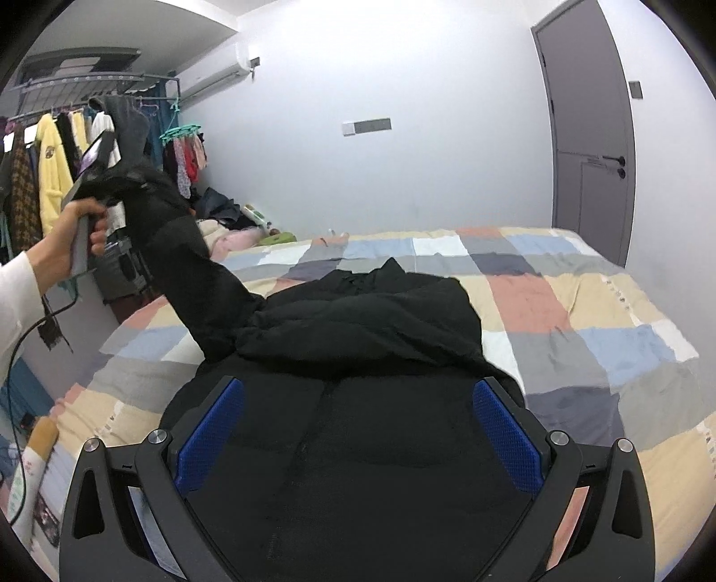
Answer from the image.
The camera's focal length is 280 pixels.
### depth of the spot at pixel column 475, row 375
38.9 centimetres.

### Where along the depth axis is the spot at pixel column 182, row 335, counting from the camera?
67.7 centimetres.

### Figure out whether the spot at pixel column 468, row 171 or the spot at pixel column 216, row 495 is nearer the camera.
The spot at pixel column 216, row 495.

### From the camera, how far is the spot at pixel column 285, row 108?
169.7 centimetres.

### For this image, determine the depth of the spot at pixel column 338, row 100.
163.2 centimetres.

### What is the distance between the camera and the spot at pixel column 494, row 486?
22.5 centimetres.

